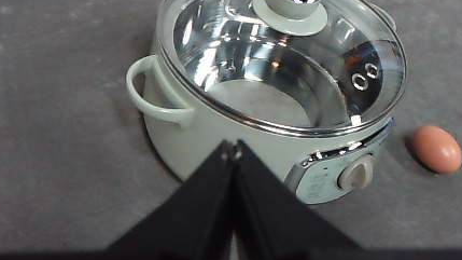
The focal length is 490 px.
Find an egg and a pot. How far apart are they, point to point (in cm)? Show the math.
Egg: at (436, 148), depth ~ 53.7 cm
Pot: at (203, 123), depth ~ 39.2 cm
Difference across the image ~ 25.1 cm
Depth difference = 53.7 - 39.2 = 14.5 cm
Straight-line distance = sqrt(difference across the image**2 + depth difference**2) = sqrt(25.1**2 + 14.5**2) = 29.0 cm
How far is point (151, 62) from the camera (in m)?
0.426
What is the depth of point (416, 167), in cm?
55.3
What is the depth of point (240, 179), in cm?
10.7
